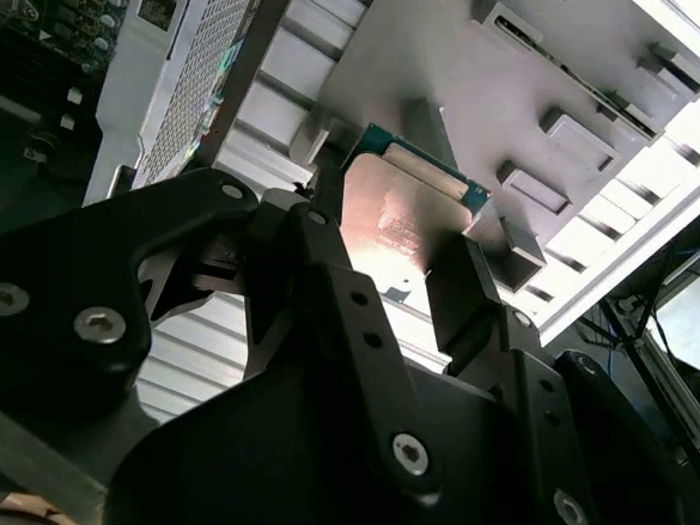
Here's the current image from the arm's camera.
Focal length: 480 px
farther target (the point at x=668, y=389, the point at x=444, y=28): point at x=668, y=389
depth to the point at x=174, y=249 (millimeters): 89
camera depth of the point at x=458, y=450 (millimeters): 74
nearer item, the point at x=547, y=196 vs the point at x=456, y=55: point at x=456, y=55
